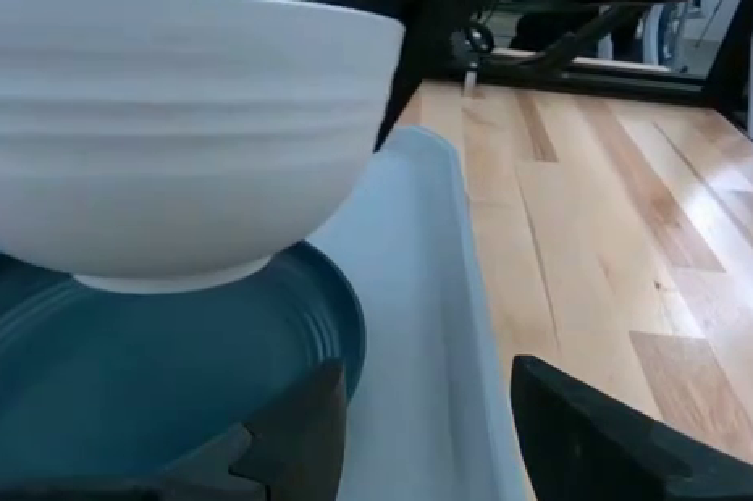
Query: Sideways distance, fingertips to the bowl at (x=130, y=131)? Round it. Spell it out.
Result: left by six centimetres
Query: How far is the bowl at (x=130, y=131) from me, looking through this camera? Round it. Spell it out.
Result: ten centimetres
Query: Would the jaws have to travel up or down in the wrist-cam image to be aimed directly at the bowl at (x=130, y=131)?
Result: up
